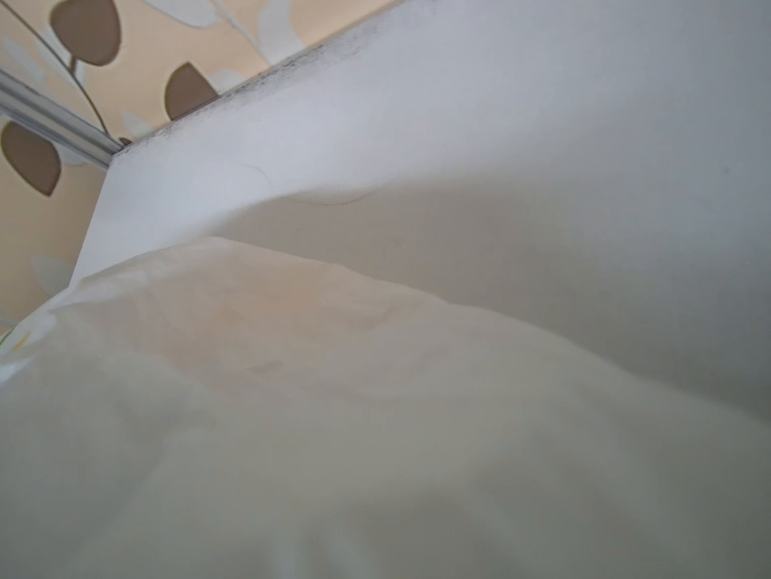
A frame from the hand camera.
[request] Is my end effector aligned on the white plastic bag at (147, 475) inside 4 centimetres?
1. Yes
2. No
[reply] 2.
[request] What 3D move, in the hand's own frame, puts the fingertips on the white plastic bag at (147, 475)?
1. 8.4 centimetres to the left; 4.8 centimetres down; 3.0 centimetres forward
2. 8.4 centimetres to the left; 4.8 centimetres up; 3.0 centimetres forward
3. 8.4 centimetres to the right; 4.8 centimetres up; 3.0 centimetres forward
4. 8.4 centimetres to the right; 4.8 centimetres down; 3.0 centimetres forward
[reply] 1.
